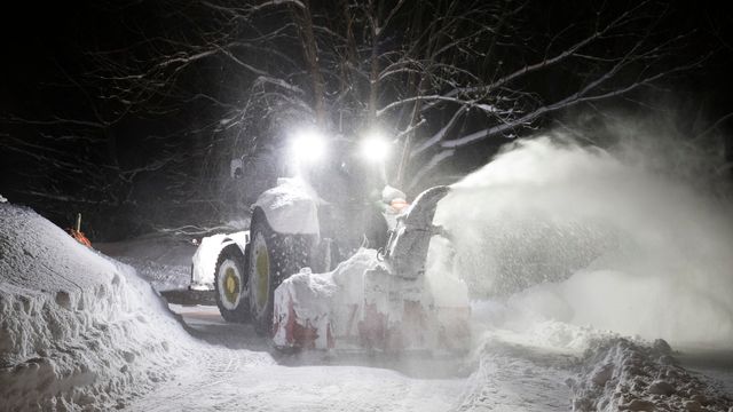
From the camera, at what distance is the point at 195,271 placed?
13.3 metres

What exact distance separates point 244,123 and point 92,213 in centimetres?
1445

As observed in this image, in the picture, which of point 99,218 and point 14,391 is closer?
point 14,391

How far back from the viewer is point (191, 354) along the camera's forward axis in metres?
7.31

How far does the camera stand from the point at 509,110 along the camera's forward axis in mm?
17328

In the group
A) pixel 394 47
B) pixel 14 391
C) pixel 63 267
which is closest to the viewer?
pixel 14 391

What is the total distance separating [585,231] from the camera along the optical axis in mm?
11320

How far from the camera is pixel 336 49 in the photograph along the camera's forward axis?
16375 mm

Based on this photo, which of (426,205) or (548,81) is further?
(548,81)

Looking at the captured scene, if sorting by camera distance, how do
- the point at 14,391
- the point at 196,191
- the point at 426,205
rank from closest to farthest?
the point at 14,391 < the point at 426,205 < the point at 196,191

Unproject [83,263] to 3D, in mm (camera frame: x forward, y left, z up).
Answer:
(6605, 3088, -630)

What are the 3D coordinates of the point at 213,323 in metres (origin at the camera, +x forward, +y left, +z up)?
(10.60, 2.67, -2.05)

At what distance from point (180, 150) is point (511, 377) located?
2122cm

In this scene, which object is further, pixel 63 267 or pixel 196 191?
pixel 196 191

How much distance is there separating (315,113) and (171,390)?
12075mm

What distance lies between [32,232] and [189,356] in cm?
224

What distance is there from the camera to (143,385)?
5855mm

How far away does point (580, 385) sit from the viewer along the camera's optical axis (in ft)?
16.5

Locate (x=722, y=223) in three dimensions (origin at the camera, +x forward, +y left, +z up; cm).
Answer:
(1230, -722, -36)

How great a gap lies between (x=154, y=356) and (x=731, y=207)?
1175 centimetres

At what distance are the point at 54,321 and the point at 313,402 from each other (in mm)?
2349

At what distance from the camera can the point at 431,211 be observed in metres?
7.61

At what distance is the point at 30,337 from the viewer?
4.81 m
